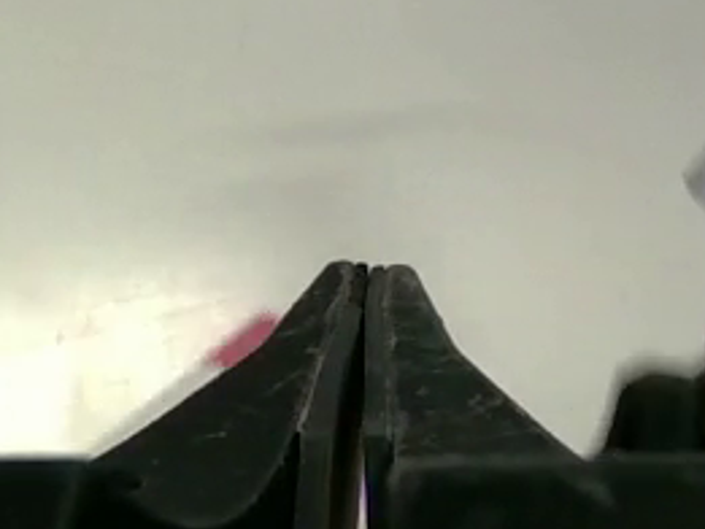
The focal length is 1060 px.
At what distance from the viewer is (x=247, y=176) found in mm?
411

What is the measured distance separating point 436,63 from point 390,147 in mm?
63

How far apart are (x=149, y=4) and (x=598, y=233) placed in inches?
8.92

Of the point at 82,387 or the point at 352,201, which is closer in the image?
the point at 82,387

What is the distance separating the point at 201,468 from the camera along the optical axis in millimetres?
79

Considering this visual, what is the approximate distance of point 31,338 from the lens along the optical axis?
13.54 inches

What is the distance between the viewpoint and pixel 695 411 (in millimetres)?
238

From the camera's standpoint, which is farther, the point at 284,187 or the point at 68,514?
the point at 284,187

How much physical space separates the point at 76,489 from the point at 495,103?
0.470 meters

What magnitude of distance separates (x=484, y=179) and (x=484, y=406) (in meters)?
0.385

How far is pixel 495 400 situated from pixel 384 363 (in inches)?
0.55

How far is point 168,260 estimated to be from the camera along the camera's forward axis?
37.9 cm

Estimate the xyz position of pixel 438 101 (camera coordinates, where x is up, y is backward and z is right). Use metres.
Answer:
(0.075, -0.479, 0.040)

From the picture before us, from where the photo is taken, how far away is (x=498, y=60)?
51.2 cm

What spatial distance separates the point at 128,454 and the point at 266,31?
38.4 centimetres

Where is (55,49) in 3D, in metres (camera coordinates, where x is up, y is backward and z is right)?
(0.081, -0.395, -0.111)

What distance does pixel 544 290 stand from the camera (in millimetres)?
458

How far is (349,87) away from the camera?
457 mm

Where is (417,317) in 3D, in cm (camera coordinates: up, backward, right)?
(-0.6, -11.7, 0.7)

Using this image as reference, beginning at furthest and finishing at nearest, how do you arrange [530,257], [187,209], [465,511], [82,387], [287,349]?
[530,257]
[187,209]
[82,387]
[287,349]
[465,511]

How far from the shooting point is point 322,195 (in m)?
0.424

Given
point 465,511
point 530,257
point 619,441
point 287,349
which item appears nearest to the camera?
point 465,511

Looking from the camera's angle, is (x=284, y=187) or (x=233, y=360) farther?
(x=284, y=187)
